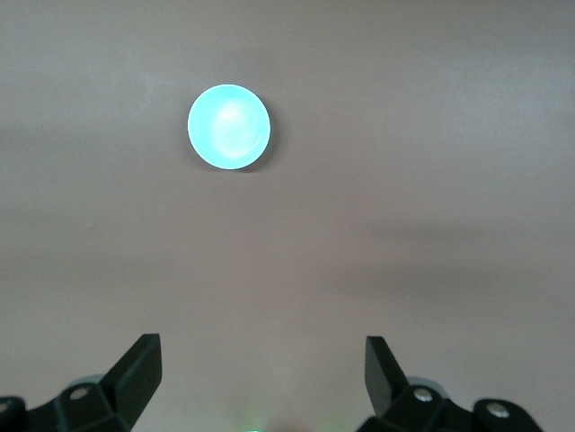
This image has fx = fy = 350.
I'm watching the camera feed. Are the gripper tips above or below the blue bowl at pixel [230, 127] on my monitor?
In the picture, the gripper tips are below the blue bowl at pixel [230, 127].
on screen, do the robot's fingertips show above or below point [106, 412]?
The robot's fingertips appear above point [106, 412] in the photo.
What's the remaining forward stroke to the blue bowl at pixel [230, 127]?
To be level with the blue bowl at pixel [230, 127], the gripper must still advance 40.0 cm.
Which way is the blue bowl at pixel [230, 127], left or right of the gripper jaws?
Measured against the claw, the blue bowl at pixel [230, 127] lies left.
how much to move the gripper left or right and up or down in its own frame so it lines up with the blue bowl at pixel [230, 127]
The sideways and vertical offset from the gripper's axis to the blue bowl at pixel [230, 127] is 7.8 cm left and 15.5 cm up.
